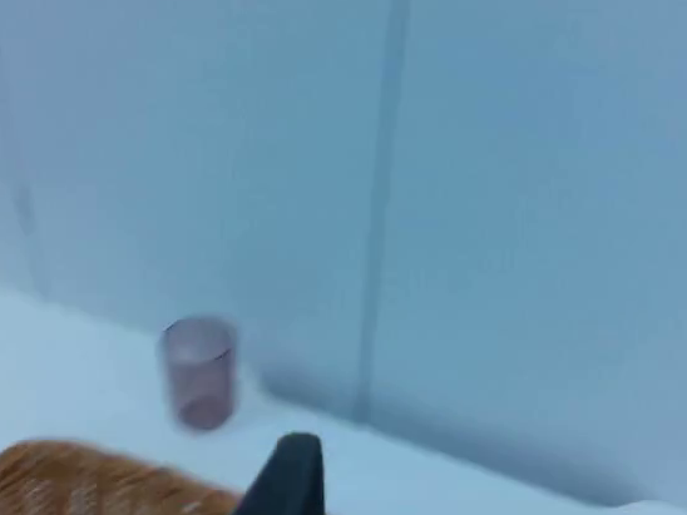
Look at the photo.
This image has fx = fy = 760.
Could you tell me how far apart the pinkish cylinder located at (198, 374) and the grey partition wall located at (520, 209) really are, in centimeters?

32.6 cm.

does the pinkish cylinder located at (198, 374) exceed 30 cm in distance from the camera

Yes.

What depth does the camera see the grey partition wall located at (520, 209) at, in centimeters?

60.3 cm.

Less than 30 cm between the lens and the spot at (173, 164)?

No.

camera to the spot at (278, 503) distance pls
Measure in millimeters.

91 mm.

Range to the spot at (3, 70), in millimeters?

765 mm.

